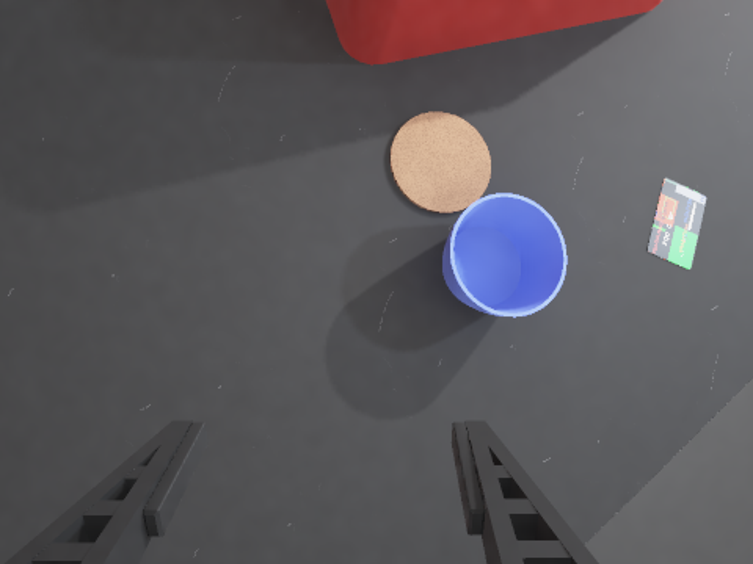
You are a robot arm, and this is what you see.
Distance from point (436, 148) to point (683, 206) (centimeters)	27.4 cm
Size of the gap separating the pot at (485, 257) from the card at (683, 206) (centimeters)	13.8 cm
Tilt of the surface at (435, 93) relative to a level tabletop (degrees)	0°
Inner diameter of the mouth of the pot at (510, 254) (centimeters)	9.8 cm
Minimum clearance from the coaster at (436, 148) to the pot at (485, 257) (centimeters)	1.5 cm
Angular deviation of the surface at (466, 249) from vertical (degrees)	90°
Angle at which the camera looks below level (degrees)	76°
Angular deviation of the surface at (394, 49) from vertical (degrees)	0°
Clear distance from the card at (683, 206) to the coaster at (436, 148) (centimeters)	18.2 cm
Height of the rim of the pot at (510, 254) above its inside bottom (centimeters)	5.7 cm
